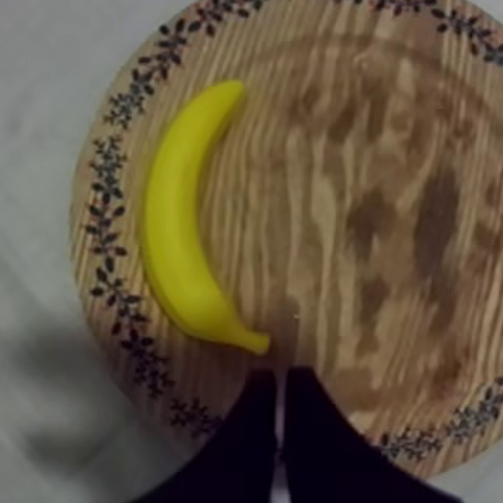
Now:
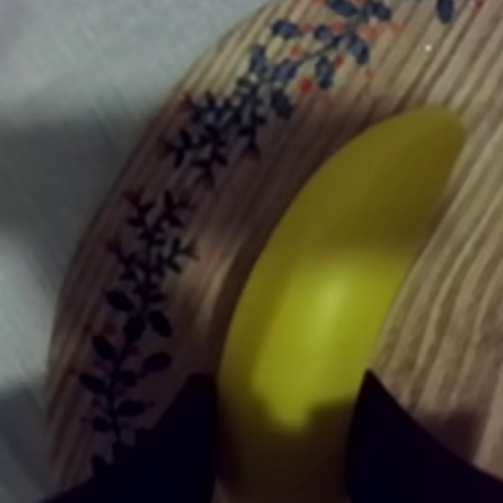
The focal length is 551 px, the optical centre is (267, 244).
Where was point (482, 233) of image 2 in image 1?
[254, 119]
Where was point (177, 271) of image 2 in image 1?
[119, 169]
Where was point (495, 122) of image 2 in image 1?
[247, 70]
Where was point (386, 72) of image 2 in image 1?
[189, 65]
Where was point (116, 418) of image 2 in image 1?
[103, 248]
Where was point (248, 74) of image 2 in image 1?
[132, 82]
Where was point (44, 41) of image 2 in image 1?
[46, 97]
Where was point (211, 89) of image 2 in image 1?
[119, 93]
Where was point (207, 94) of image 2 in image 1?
[117, 95]
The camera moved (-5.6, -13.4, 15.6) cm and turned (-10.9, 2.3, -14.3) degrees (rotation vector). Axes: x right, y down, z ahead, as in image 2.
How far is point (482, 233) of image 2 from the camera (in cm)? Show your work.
Match in image 1: (254, 119)
Lens distortion: too large to triangulate
Estimated depth ≈ 15.2 cm
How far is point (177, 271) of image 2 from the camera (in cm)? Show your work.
Match in image 1: (119, 169)
Lens distortion: small
Corrected for the turn = (119, 169) rotated by (10.9, -2.3, 14.3) degrees = (125, 17)
Parallax in y = 17 - 271 = -254 px
Pixels from centre = 17 - 244 = -227 px
Depth = (focal length × move down - pixels from centre × move ahead) / parallax = (551 × (-13.4) - (-227) × 15.6) / (-254) = (-7383.4 - (-3541.2)) / (-254) = -3842.2 / (-254) = 15.1 cm
